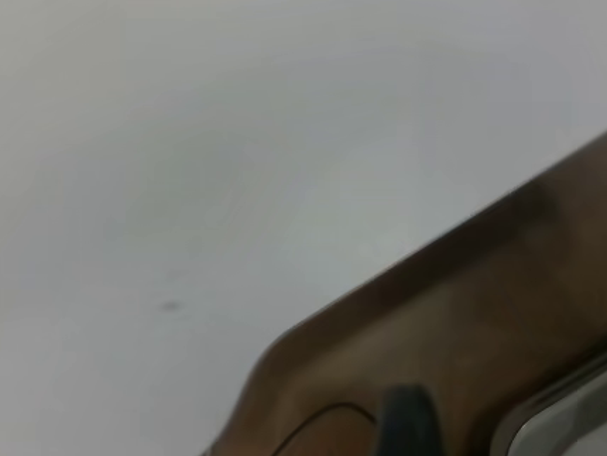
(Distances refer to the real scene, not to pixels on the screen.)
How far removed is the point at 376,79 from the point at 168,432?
154 millimetres

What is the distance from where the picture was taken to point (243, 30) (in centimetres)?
33.8

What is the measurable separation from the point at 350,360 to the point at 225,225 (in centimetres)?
14.0

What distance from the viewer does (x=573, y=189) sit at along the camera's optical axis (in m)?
0.447

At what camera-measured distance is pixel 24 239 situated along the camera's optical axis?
0.324 m

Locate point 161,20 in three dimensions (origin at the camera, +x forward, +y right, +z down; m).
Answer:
(0.337, -0.055, -0.080)

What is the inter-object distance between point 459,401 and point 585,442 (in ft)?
0.202

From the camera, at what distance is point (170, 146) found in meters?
0.330

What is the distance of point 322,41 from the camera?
1.108 ft

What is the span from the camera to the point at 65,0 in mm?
338

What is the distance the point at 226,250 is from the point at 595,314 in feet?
0.697

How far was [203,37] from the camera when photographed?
33.7cm

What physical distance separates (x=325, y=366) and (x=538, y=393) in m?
0.107

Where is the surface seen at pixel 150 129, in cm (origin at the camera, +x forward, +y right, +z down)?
(33.1, -5.8, -3.8)

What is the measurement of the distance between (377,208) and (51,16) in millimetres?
145

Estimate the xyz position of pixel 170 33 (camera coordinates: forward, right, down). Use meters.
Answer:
(0.337, -0.051, -0.075)

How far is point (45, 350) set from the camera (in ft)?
1.042

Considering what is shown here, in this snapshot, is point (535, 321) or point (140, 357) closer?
point (140, 357)

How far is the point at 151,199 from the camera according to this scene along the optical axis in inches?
12.86
